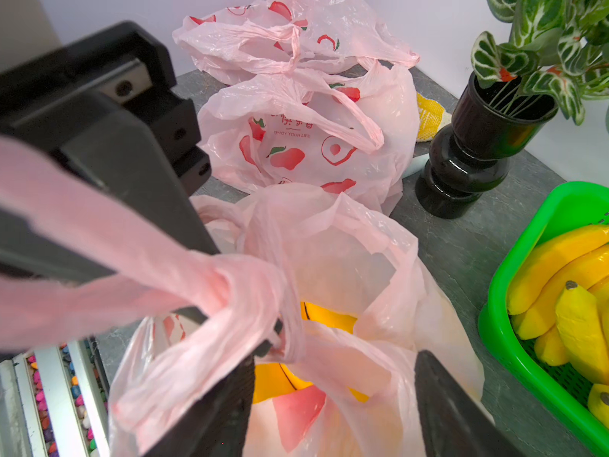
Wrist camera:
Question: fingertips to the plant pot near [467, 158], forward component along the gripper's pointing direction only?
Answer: 25.5 cm.

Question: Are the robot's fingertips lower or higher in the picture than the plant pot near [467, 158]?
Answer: Lower.

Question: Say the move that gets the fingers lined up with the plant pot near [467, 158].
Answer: 16.5 cm right; 1.2 cm up.

